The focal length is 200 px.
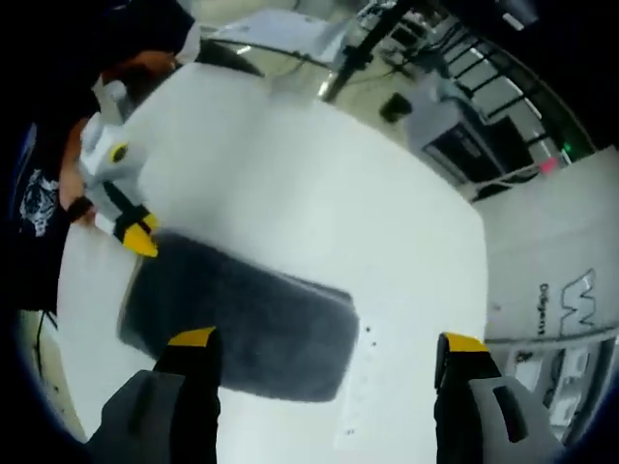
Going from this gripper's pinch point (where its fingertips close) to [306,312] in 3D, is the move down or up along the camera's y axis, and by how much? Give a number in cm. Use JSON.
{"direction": "down", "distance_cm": 4.5}

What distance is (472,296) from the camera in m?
0.532

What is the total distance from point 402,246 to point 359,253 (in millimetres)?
119

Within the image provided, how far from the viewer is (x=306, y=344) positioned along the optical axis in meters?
0.265

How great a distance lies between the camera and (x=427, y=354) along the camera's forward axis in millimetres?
393

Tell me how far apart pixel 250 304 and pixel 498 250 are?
8.459ft

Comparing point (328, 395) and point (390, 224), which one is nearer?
point (328, 395)

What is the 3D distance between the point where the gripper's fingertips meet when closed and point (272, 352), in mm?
169

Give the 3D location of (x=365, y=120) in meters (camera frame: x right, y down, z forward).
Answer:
(0.432, -1.215, 1.761)

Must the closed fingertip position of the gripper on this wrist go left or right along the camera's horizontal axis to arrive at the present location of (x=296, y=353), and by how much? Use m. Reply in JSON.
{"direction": "left", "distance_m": 0.047}

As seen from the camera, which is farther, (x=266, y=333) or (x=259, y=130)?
(x=259, y=130)

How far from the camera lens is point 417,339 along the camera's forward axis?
1.264 ft

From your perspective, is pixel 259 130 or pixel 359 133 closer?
pixel 259 130

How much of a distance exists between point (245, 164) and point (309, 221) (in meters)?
0.148

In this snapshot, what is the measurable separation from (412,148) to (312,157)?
1.963 metres

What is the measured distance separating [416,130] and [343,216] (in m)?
2.047

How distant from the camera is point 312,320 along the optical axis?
0.278m

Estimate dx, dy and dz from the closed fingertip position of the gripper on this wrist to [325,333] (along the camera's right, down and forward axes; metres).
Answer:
(-0.006, 0.080, 0.153)

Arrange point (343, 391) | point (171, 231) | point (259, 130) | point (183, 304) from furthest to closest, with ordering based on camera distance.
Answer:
point (259, 130) > point (343, 391) > point (171, 231) > point (183, 304)

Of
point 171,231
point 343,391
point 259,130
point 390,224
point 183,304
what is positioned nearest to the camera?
point 183,304

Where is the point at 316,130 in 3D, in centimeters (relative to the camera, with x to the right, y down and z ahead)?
(-1.1, -23.9, 39.2)

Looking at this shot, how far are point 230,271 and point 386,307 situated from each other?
0.284 metres

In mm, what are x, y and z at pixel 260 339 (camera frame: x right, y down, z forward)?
(-81, 130, 242)

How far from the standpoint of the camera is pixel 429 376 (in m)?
0.384

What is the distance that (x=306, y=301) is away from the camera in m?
0.280

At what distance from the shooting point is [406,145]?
1.934 meters

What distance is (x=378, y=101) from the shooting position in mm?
1965
